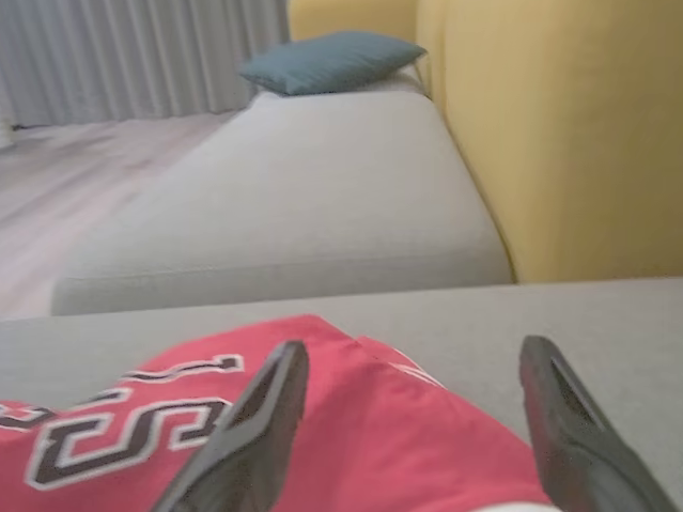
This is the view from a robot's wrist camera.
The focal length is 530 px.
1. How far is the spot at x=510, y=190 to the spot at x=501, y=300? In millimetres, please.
Approx. 279 millimetres
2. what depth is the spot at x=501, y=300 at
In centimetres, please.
Approx. 40.4 centimetres
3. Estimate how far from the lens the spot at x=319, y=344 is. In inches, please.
Approx. 10.0 inches
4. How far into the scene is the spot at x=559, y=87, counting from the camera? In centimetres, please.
Approx. 49.3 centimetres
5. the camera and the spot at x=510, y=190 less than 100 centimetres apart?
Yes
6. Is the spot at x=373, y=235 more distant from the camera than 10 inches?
Yes
